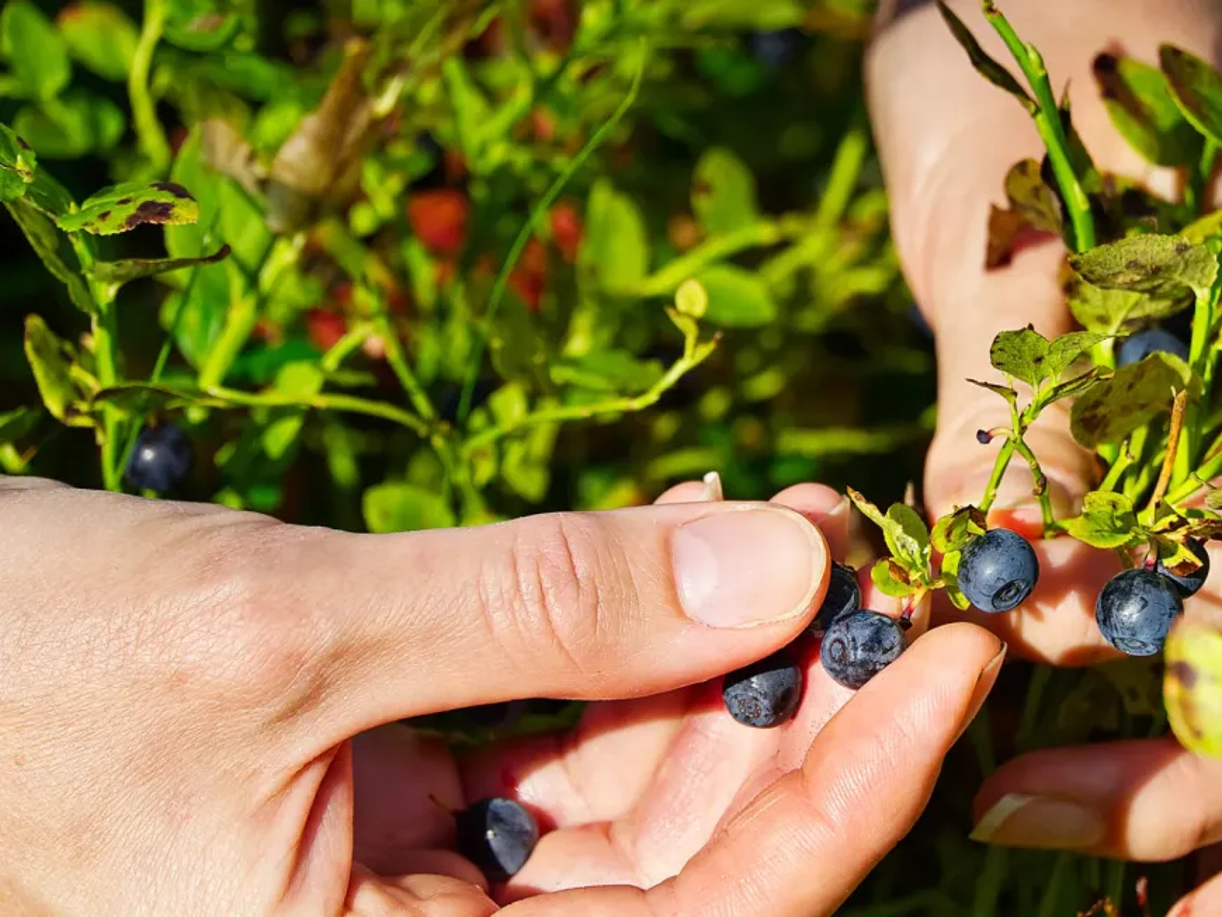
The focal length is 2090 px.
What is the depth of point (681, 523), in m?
0.290
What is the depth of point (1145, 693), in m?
0.333
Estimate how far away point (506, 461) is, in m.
0.359
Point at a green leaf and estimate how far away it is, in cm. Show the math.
Pixel: (1149, 264)
Edge pixels: (1071, 263), (1217, 266)
Apparent size = sqrt((1217 - 1071)^2 + (266 - 263)^2) = 146 px
Physical size: about 1.8 cm
Depth = focal length * physical size / apparent size = 2090 * 1.8 / 146 = 25.8 cm
